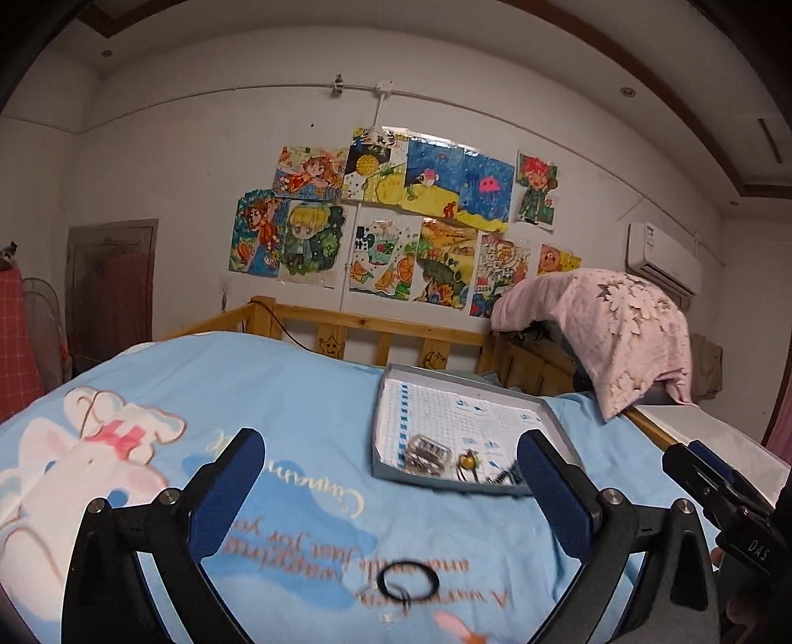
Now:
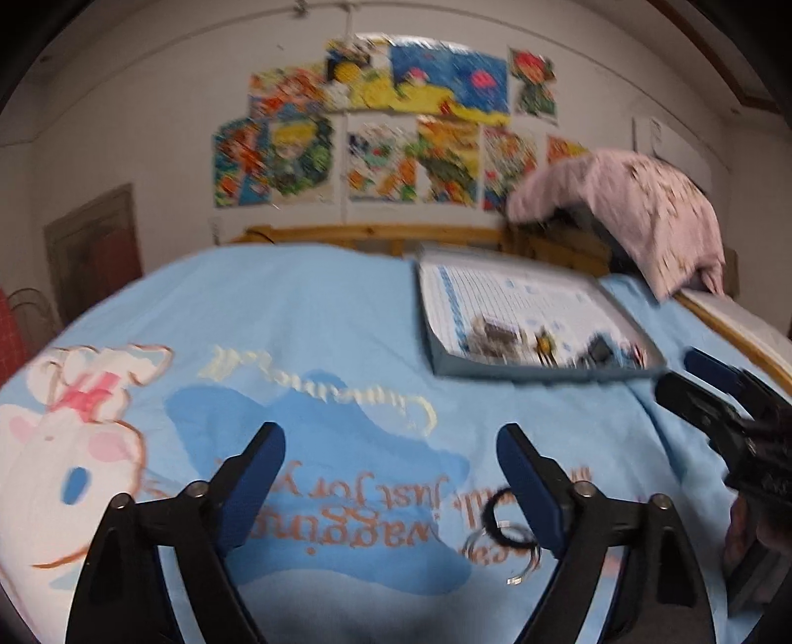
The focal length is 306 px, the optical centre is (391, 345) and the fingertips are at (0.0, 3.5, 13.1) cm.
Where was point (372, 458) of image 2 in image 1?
[311, 526]
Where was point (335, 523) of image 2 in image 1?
[278, 556]
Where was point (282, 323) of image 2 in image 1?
[267, 419]
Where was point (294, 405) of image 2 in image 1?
[266, 481]
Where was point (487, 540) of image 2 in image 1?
[376, 591]
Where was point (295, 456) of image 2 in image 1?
[262, 513]
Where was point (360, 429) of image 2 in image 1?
[307, 506]
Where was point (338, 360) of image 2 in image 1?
[302, 453]
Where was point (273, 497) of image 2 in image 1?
[243, 533]
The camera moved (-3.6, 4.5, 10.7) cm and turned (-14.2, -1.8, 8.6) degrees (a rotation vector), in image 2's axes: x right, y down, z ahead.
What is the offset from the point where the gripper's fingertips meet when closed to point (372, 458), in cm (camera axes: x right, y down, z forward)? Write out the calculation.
In image 1: (311, 526)
Lens distortion: too large to triangulate
Depth by eye ≈ 19.1 cm
Right of the camera ≈ -1.2 cm
Down from the camera ≈ 7.4 cm
From the fingertips = (right, down, depth) - fingertips = (-1.2, 7.4, 19.1) - (0.0, 3.5, 13.1) = (-1.2, 3.9, 6.0) cm
Between the fingers? no
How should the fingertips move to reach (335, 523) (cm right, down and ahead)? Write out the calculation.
In image 1: (278, 556)
Lens distortion: too large to triangulate
Depth by eye ≈ 13.7 cm
Right of the camera ≈ -2.9 cm
Down from the camera ≈ 9.1 cm
From the fingertips = (right, down, depth) - fingertips = (-2.9, 9.1, 13.7) - (0.0, 3.5, 13.1) = (-2.9, 5.6, 0.6) cm
Between the fingers? no
